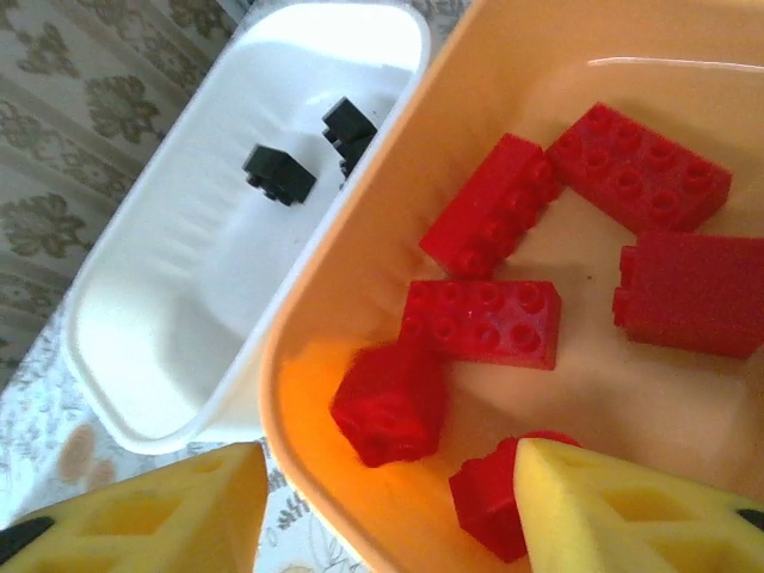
Query: Nearest to the fingers out of the white tray located at column 156, row 358 and the orange tray located at column 299, row 394?
Result: the orange tray
